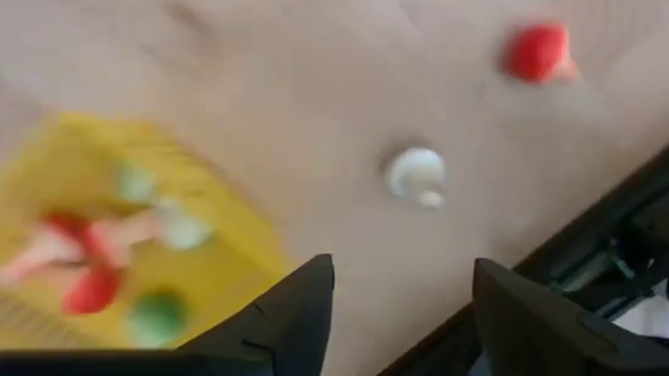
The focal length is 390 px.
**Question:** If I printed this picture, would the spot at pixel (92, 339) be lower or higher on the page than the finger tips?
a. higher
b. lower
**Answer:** b

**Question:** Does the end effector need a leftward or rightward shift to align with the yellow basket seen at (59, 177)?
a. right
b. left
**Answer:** b

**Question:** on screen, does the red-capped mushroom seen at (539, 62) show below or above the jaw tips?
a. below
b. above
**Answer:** b

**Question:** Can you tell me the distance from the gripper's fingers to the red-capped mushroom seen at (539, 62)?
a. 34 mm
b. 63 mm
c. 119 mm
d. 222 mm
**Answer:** c

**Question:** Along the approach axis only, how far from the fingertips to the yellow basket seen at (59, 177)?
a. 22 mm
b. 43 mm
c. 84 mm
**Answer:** c

